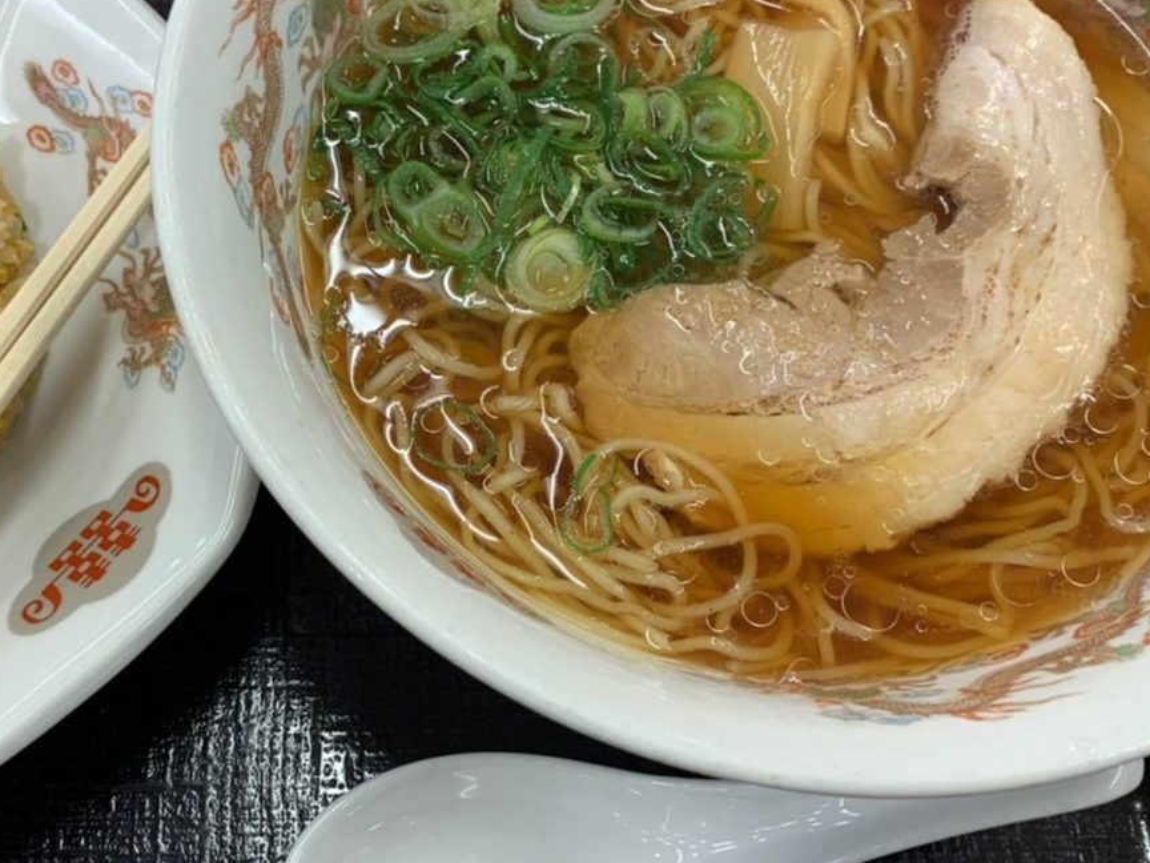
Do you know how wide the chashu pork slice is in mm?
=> 51
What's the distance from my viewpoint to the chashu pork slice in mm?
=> 278
